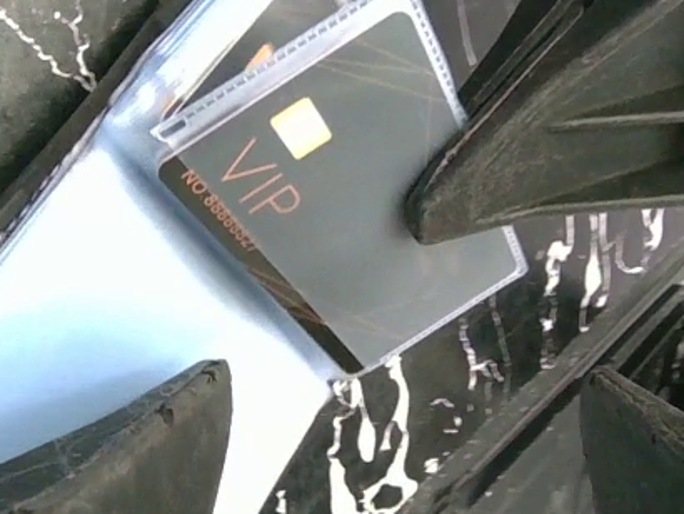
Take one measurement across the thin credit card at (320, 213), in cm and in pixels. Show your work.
Physical size ≈ 5.4 cm
Opposite edges: (243, 262), (461, 124)
Size in pixels = √((461 − 243)² + (262 − 124)²) = 258 px
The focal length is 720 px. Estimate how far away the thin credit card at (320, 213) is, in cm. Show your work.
Distance = focal length × physical size / size in pixels = 720 × 5.4 / 258 = 15.1 cm
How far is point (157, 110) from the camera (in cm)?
13.9
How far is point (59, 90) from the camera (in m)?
0.138
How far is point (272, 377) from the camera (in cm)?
17.7
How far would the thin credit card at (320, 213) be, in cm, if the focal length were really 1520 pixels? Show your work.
Distance = focal length × physical size / size in pixels = 1520 × 5.4 / 258 = 31.8 cm
